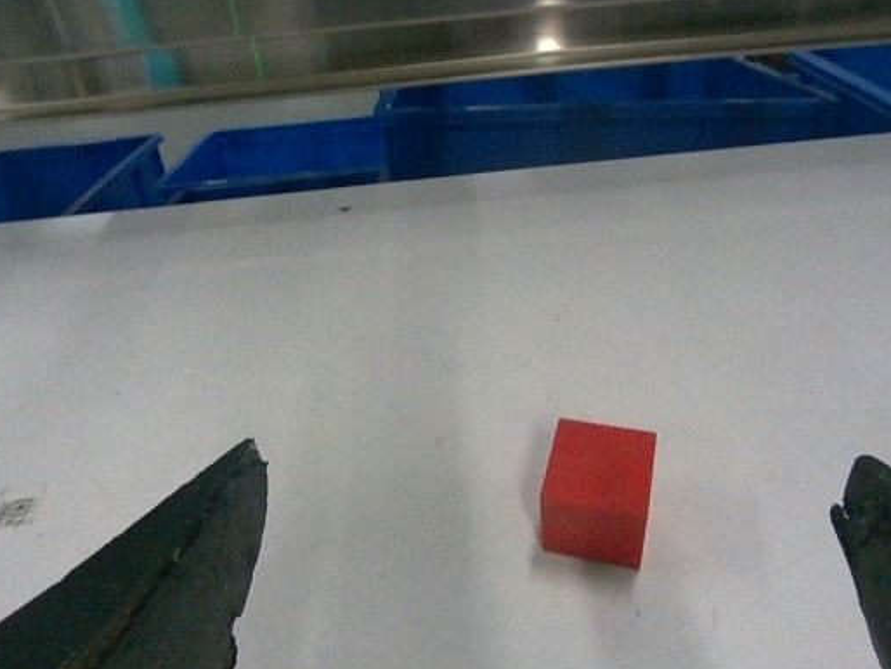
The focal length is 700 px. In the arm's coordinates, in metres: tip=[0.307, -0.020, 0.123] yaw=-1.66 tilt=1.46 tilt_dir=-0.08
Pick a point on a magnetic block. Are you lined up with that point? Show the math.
Magnetic block: at (598, 489)
Going straight down, the gripper lands: below the picture
Error right in the picture ≈ 0.018 m
Error up in the picture ≈ 0.083 m
Picture right, in the arm's axes = (cos(yaw), sin(yaw)) = (cos(-1.66), sin(-1.66)) = (-0.089, -0.996)
Picture up, in the arm's axes = (-sin(yaw), cos(yaw)) = (0.996, -0.089)
Move = error right × picture right + error up × picture up = 0.018 × (-0.089, -0.996) + 0.083 × (0.996, -0.089) = (0.081, -0.025) m
New position = tip + move = (0.307, -0.020) + (0.081, -0.025) = (0.388, -0.045) m
Length of the move = √(0.081² + (-0.025)²) = 0.085 m
Lined up (within 0.02 m)? 0.085 ≥ 0.02, so no
